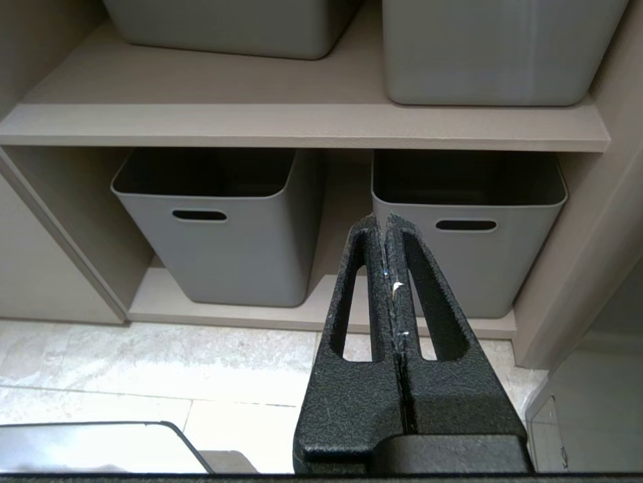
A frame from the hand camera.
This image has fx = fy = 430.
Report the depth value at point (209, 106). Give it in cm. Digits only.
54.1
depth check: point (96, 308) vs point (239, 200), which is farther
point (96, 308)
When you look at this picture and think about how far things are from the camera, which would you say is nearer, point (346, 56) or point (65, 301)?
point (346, 56)
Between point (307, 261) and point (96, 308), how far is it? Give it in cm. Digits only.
39.1
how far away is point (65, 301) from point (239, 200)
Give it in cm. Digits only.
43.2
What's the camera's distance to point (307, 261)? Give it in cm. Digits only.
76.6
